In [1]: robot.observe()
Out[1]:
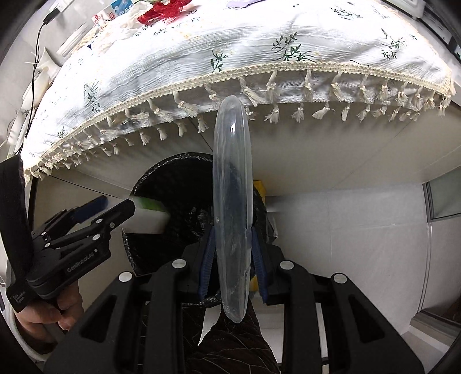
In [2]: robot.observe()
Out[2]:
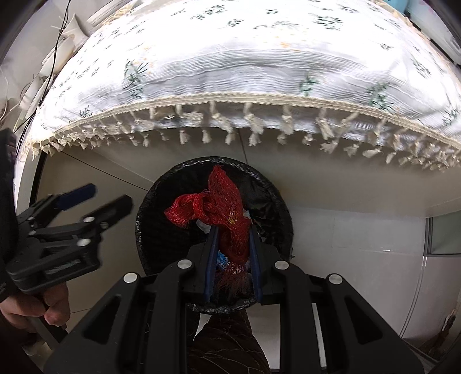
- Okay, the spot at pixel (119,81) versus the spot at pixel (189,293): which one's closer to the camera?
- The spot at pixel (189,293) is closer to the camera.
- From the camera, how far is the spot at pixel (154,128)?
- Approximately 18.8 cm.
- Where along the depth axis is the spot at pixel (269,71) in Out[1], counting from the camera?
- Close to 12.4 cm.
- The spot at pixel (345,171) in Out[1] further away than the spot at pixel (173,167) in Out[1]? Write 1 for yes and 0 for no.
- 1
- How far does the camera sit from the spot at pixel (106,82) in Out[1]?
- Roughly 11.8 cm.
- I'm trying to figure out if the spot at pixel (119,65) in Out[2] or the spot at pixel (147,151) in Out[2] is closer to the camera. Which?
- It's the spot at pixel (119,65) in Out[2].
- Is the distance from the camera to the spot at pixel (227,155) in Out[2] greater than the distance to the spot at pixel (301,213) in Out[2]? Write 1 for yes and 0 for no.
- 0
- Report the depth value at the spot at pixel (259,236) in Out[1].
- 10.7 cm or so.
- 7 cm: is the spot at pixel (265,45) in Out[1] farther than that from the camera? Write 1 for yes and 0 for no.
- 1
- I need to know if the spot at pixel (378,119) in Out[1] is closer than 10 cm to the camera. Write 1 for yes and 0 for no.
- 0
